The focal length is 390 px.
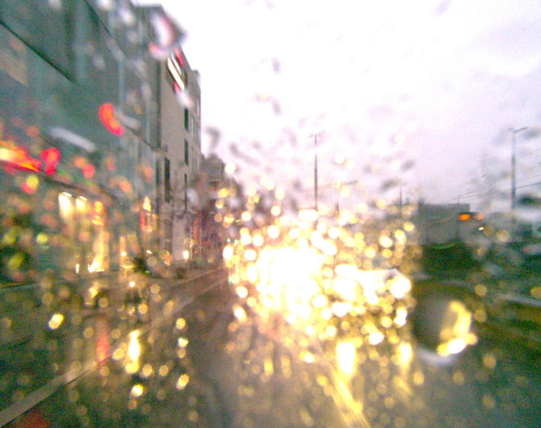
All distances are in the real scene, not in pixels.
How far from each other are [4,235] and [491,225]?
22.0 meters

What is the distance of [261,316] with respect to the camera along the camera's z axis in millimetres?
9100

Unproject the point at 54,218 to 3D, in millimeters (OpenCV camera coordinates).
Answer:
(-9032, 228, 16108)

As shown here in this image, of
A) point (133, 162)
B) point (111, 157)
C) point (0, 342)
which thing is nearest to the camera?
point (0, 342)

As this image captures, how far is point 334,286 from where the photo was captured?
9.59 m

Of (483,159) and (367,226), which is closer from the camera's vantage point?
(367,226)

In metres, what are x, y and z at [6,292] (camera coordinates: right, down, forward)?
(-8.97, 2.67, 12.84)

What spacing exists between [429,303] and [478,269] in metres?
1.66

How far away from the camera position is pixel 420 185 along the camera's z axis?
3098cm

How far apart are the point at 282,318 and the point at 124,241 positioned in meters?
17.3

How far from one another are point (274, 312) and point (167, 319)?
264 cm

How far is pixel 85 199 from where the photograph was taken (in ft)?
39.9

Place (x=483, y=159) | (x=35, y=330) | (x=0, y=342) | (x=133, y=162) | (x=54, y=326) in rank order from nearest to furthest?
(x=0, y=342) < (x=35, y=330) < (x=54, y=326) < (x=483, y=159) < (x=133, y=162)

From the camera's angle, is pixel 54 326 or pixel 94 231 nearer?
pixel 54 326

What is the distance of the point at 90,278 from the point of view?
18872 millimetres

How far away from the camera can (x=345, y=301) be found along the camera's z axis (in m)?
9.21

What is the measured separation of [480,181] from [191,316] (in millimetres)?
18061

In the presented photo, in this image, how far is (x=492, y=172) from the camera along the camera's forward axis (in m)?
21.1

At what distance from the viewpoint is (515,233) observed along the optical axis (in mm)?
45304

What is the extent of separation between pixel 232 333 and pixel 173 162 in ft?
94.6

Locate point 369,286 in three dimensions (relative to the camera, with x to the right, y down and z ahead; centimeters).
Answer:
(231, 173, 924)

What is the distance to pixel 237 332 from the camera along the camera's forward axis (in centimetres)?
772
